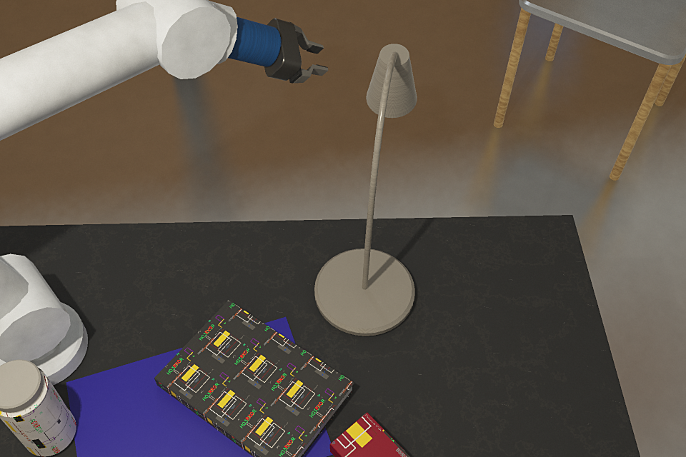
The camera is separated from the book at <255, 385> by 1.031 m.
Along the camera's viewing axis, the spot at <253, 71> is 2.460 m out.
Along the camera's viewing axis, the jar at <34, 409> is 0.892 m out.
Taking depth into account, the spot at <16, 275> and the book at <255, 385> are 0.342 m apart.
